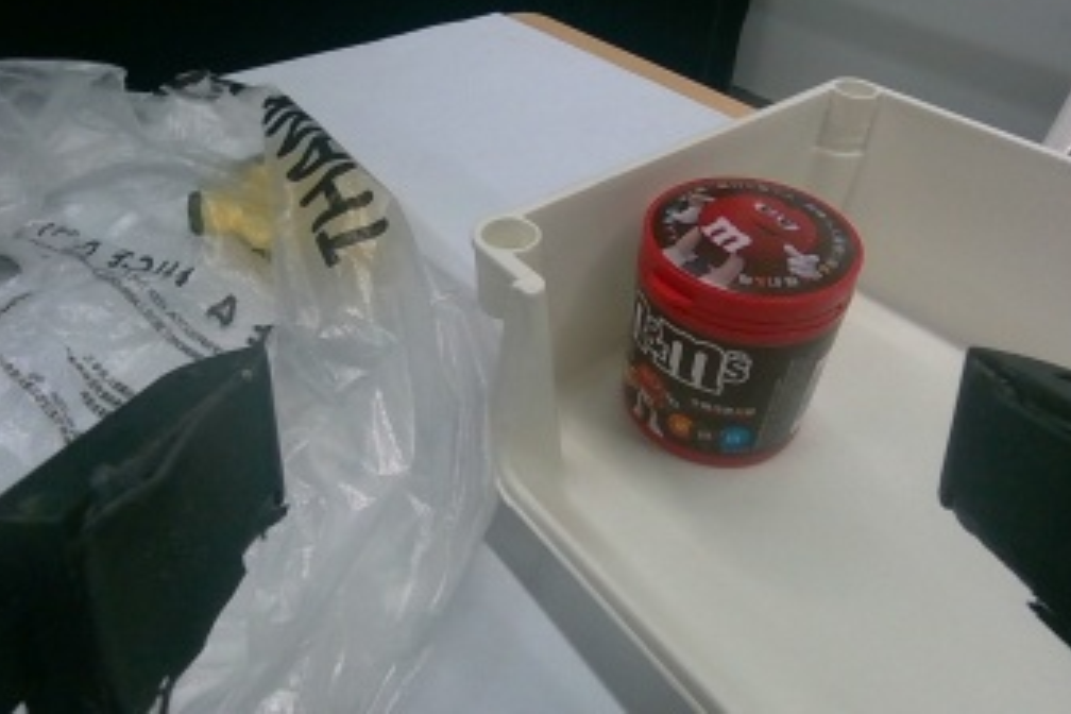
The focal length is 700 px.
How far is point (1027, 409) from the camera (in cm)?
7.6
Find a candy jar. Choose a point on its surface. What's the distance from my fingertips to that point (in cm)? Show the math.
Where the fingertips would meet: at (604, 371), depth ≈ 11.2 cm
Candy jar: at (741, 320), depth ≈ 18.9 cm
Ahead = object depth - fingertip depth = 18.9 - 11.2 = 7.7 cm
Right of the fingertips ≈ 4.3 cm
Down from the fingertips ≈ -0.9 cm
Total distance = sqrt(ahead^2 + right^2 + down^2) = sqrt(7.7^2 + 4.3^2 + (-0.9)^2) = 8.9 cm
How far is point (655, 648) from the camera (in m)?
0.164
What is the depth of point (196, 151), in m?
0.331
